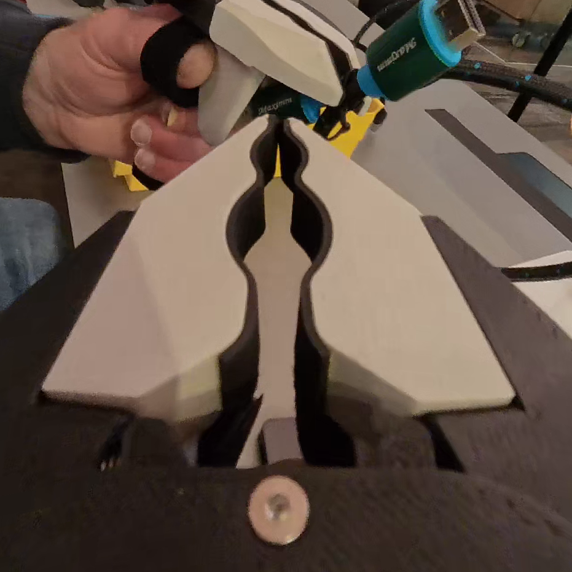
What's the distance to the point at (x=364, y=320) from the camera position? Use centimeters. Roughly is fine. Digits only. 8
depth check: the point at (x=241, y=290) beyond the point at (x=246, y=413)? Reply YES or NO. NO
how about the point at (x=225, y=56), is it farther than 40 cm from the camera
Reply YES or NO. NO
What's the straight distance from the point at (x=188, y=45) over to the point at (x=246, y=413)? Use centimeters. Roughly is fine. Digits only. 27
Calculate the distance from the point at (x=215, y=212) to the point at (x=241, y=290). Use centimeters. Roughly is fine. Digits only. 2
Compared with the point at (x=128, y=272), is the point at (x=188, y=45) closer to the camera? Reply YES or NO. NO
